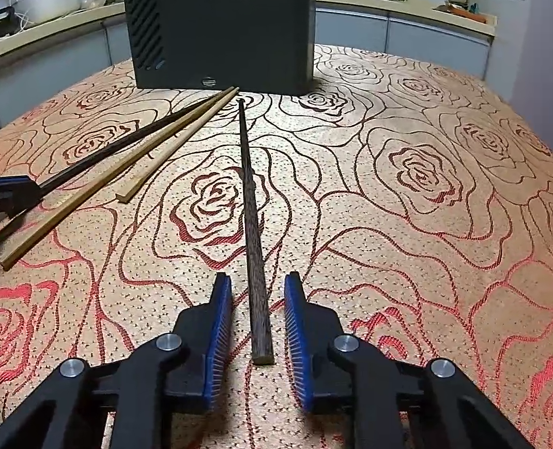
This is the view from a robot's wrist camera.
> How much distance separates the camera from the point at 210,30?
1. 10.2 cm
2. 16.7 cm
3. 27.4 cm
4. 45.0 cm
3.
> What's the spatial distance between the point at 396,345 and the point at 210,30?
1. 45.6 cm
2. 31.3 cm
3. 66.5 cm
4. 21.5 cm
2.
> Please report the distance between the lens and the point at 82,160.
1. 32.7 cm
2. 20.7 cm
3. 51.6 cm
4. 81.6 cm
2.
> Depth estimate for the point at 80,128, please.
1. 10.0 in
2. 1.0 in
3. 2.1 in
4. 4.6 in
1.
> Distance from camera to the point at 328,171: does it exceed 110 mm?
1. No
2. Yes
2.
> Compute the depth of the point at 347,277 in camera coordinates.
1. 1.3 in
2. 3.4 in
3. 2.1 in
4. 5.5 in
4.
